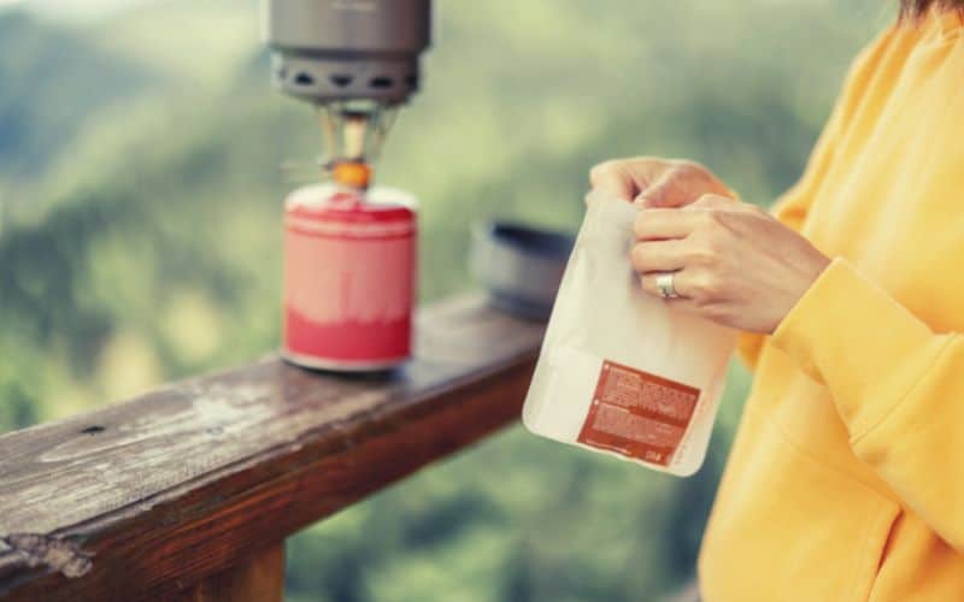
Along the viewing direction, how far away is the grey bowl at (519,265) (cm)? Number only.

161.8

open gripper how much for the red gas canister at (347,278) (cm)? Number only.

10.1

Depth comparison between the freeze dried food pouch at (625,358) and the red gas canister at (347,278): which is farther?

red gas canister

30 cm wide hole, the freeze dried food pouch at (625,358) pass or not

yes

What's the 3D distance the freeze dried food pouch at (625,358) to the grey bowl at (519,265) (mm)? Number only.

458

